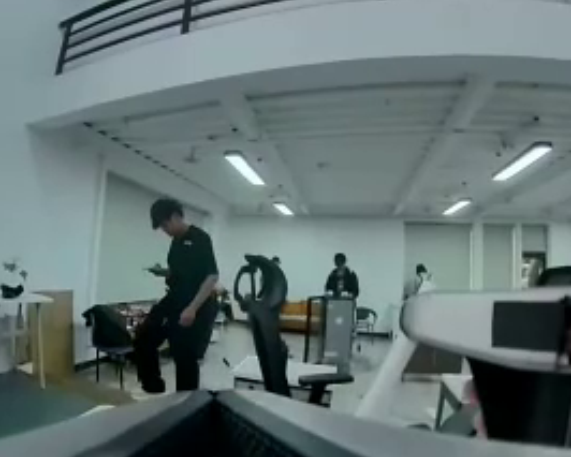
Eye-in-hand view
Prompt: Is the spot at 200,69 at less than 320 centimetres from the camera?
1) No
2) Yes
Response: 2

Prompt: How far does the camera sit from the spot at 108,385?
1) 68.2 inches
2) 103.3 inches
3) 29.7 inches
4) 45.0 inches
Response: 2

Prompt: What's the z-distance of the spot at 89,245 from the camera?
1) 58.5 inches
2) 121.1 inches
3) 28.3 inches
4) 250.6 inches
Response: 2

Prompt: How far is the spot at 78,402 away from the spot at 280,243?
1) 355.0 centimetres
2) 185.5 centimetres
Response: 1

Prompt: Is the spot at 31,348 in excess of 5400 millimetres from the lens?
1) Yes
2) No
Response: 2

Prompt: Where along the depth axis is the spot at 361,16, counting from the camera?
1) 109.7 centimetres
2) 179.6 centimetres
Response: 2

